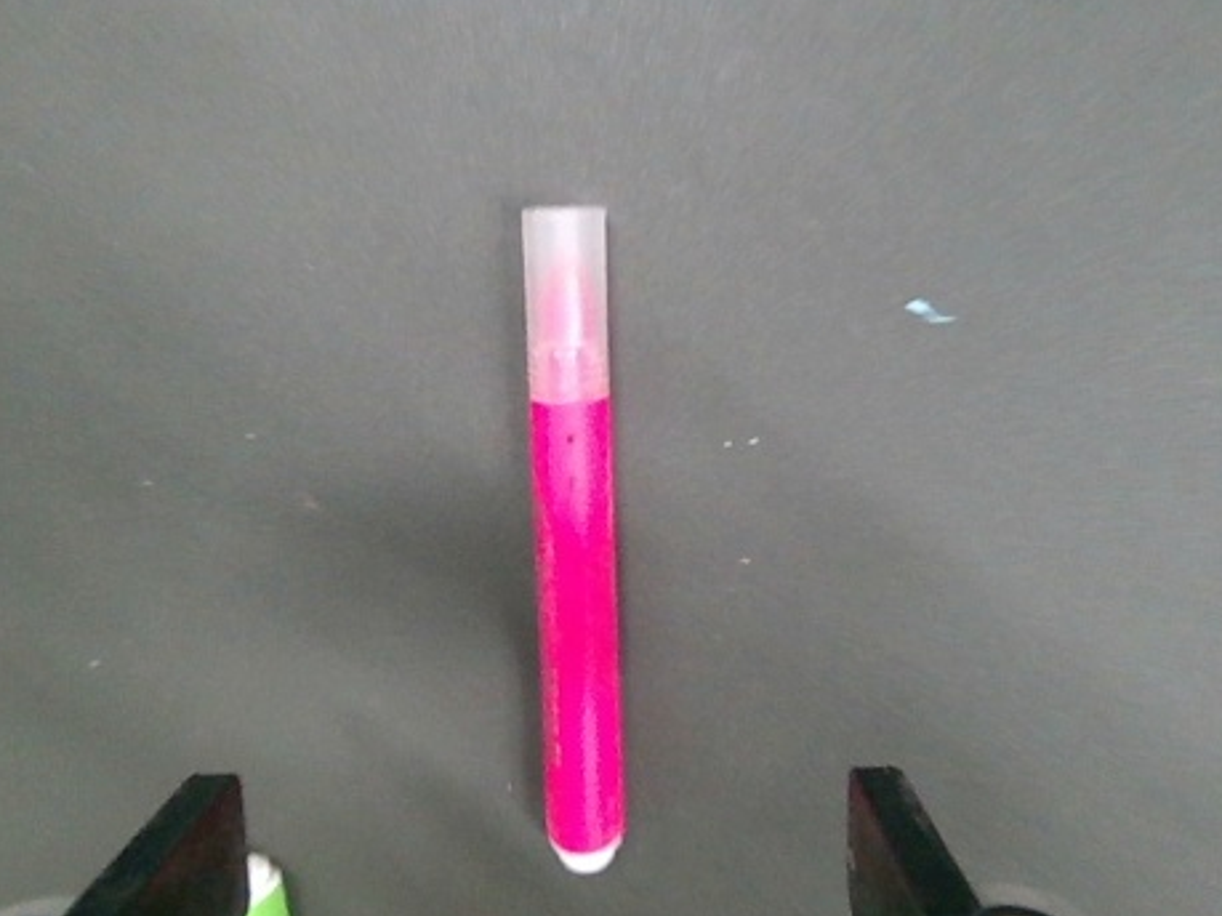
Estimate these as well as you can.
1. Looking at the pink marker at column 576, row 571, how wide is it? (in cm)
1.5 cm.
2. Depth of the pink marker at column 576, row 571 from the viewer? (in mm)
191 mm.
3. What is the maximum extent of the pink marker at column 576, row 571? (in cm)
13.1 cm.
